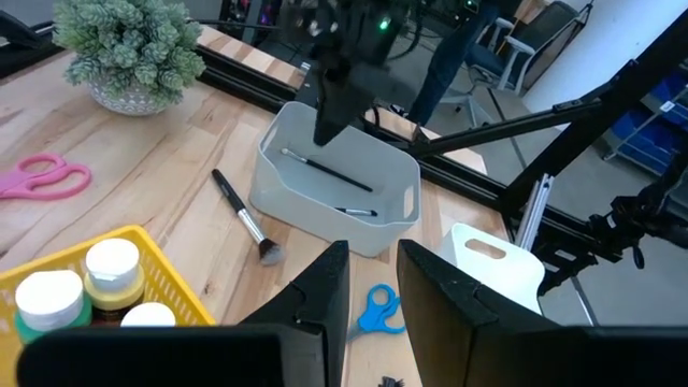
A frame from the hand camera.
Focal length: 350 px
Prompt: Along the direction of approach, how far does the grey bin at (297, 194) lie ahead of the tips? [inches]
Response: 10.0

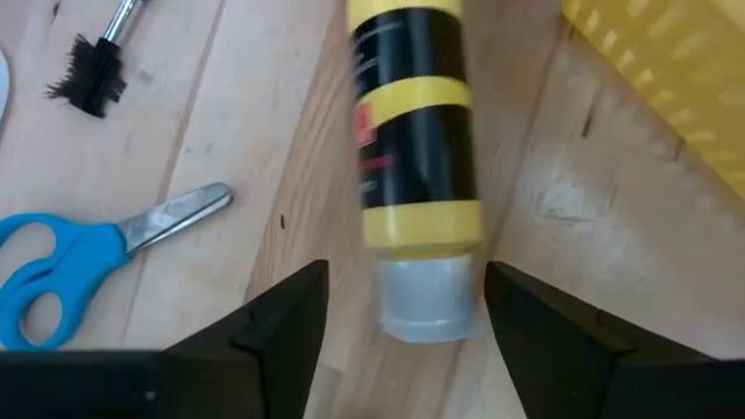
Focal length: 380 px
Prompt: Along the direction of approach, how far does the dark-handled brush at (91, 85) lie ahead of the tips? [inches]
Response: 2.4

